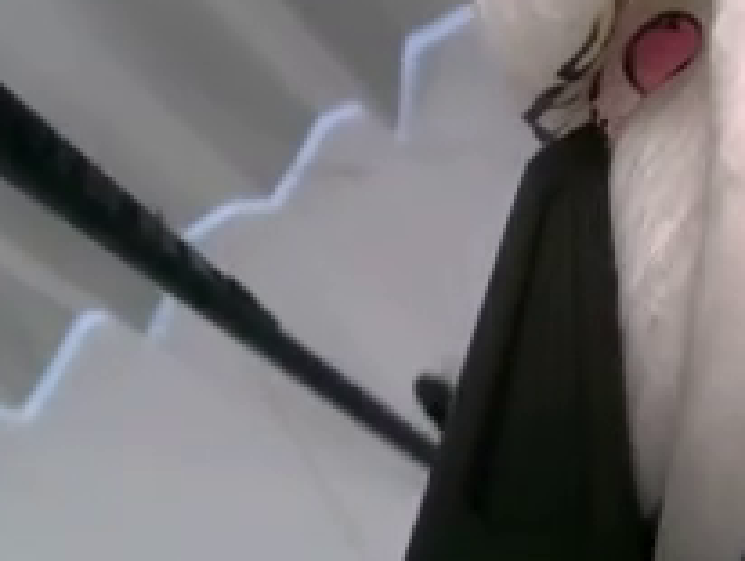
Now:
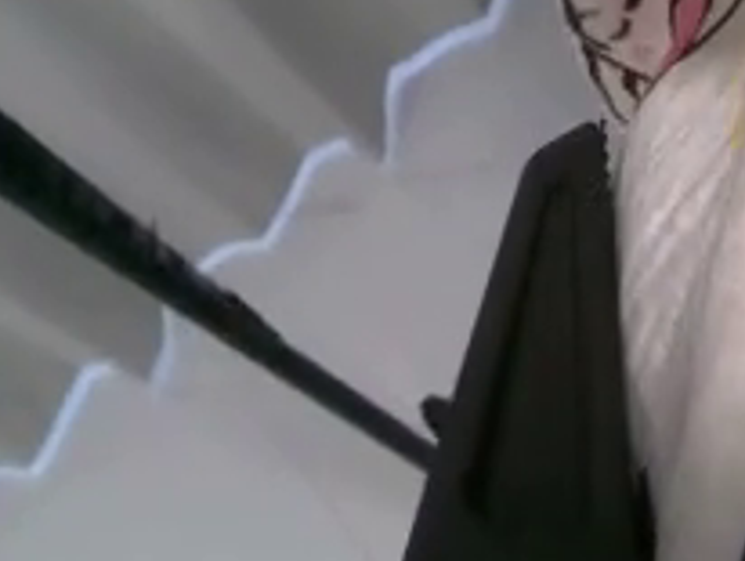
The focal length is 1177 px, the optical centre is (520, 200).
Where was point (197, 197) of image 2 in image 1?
[205, 152]
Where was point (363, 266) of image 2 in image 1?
[368, 235]
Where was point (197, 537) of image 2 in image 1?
[183, 494]
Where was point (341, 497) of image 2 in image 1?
[330, 468]
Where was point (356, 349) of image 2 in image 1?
[354, 319]
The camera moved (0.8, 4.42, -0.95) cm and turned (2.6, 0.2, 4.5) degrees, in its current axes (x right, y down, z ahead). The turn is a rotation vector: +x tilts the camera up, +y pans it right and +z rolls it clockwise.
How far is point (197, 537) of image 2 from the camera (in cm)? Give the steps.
Match in image 1: (183, 494)
Lens distortion: small
With the camera's turn undone = (183, 494) rotated by (-2.6, -0.2, -4.5) degrees = (201, 578)
Parallax in y = 578 - 537 = 41 px
Pixels from centre = 578 - 200 = 378 px
Depth = (focal length · move down - pixels from centre · move ahead) / parallax = (1177 · 4.42 - 378 · (-0.95)) / 41 = (5202.34 - (-359.1)) / 41 = 5561.44 / 41 = 135.6 cm
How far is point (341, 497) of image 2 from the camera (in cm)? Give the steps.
Match in image 1: (330, 468)
Lens distortion: small
With the camera's turn undone = (330, 468) rotated by (-2.6, -0.2, -4.5) degrees = (348, 539)
Parallax in y = 539 - 497 = 42 px
Pixels from centre = 539 - 200 = 339 px
Depth = (focal length · move down - pixels from centre · move ahead) / parallax = (1177 · 4.42 - 339 · (-0.95)) / 42 = (5202.34 - (-322.05)) / 42 = 5524.39 / 42 = 131.5 cm
